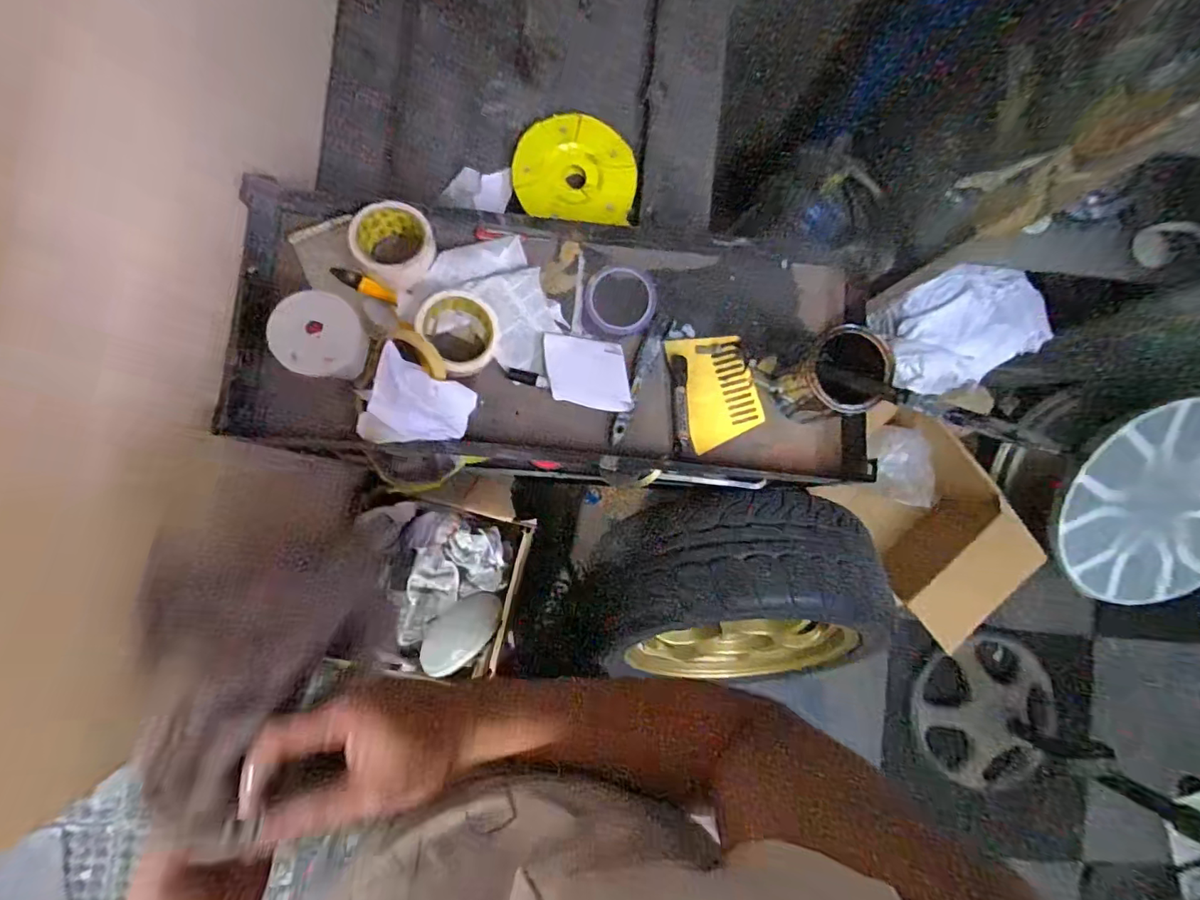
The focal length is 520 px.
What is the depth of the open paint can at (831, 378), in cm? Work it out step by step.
Edges: (771, 380), (892, 380)
Actual size parallel to the image plane ≈ 14.8 cm
Size in pixels = 892 - 771 = 121 px
Depth = focal length * actual size / size in pixels = 520 * 14.8 / 121 = 63.6 cm
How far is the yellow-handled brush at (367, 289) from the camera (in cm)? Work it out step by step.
Edges: (332, 267), (397, 303)
Actual size parallel to the image plane ≈ 9.1 cm
Size in pixels = sqrt((397 - 332)^2 + (303 - 267)^2) = 74 px
Depth = focal length * actual size / size in pixels = 520 * 9.1 / 74 = 63.9 cm
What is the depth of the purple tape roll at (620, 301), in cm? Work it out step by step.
Edges: (582, 301), (657, 301)
Actual size parallel to the image plane ≈ 10.0 cm
Size in pixels = 657 - 582 = 75 px
Depth = focal length * actual size / size in pixels = 520 * 10.0 / 75 = 69.3 cm
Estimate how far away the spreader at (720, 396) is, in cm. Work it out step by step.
Edges: (680, 338), (707, 453)
Actual size parallel to the image plane ≈ 15.7 cm
Size in pixels = sqrt((707 - 680)^2 + (453 - 338)^2) = 118 px
Depth = focal length * actual size / size in pixels = 520 * 15.7 / 118 = 69.2 cm
